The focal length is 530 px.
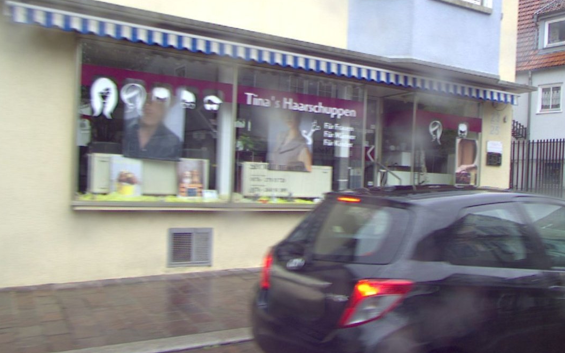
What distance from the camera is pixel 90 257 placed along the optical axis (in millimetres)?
6879

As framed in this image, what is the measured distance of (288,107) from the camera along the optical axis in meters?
8.38

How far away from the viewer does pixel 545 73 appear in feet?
66.7

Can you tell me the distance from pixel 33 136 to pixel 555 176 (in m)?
18.9

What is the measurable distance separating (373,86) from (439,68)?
1.22m

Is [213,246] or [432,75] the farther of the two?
[432,75]

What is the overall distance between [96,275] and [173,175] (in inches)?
64.7

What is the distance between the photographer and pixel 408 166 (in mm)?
9503

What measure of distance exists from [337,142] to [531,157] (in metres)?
14.7

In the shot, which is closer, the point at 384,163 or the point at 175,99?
the point at 175,99

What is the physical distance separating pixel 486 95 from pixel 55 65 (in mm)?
7488

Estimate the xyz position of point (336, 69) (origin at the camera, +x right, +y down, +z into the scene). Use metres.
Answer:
(0.85, -1.60, 8.24)

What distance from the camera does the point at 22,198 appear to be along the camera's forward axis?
6.47 meters

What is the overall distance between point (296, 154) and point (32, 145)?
385cm

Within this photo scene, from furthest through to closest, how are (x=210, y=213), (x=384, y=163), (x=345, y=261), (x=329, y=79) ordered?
1. (x=384, y=163)
2. (x=329, y=79)
3. (x=210, y=213)
4. (x=345, y=261)

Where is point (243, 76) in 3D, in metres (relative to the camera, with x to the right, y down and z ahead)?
(-0.67, -1.65, 9.06)

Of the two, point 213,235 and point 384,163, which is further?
point 384,163

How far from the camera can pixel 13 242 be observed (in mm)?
6429

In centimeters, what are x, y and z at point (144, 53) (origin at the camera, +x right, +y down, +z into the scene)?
(-192, -164, 738)

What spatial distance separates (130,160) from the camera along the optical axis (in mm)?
7140

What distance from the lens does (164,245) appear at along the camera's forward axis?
24.2 ft

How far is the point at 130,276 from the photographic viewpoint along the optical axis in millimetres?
7088

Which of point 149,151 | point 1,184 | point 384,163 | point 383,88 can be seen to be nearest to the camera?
point 1,184
